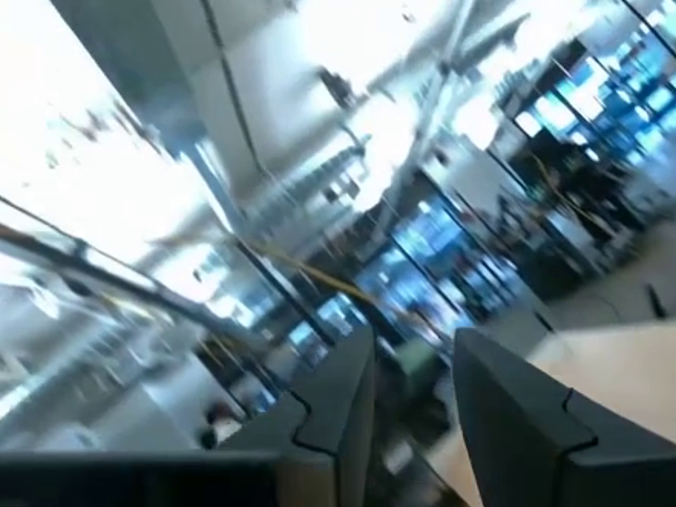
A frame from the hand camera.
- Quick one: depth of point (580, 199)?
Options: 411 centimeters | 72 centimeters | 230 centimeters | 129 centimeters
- 411 centimeters
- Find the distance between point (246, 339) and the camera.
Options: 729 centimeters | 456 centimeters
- 456 centimeters
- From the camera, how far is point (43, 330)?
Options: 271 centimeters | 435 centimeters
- 435 centimeters
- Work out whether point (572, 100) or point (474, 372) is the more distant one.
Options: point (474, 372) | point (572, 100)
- point (572, 100)
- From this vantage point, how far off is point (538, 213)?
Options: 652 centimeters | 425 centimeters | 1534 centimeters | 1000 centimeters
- 425 centimeters
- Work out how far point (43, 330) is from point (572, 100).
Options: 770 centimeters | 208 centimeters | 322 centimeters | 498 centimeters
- 498 centimeters
